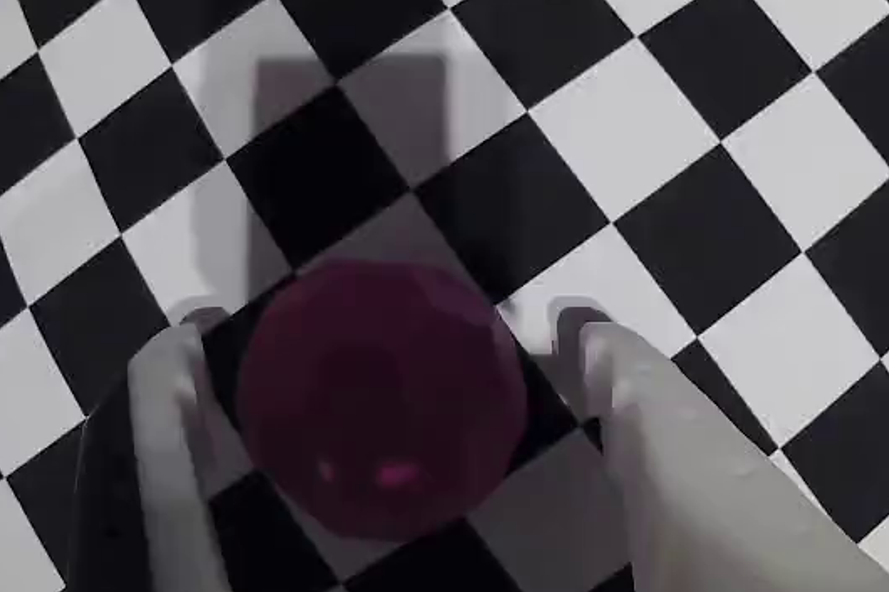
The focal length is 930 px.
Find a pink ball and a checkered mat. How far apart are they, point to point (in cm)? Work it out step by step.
Pink ball: pixel (383, 403), depth ≈ 9.4 cm
Checkered mat: pixel (690, 150), depth ≈ 13.2 cm
Gap in the image plane ≈ 4.9 cm
Depth gap = 13.2 − 9.4 = 3.8 cm
Total distance = √(gap in the image plane² + depth gap²) = √(4.9² + 3.8²) = 6.2 cm
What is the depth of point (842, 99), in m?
0.133
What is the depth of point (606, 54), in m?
0.136
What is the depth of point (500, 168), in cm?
13.2
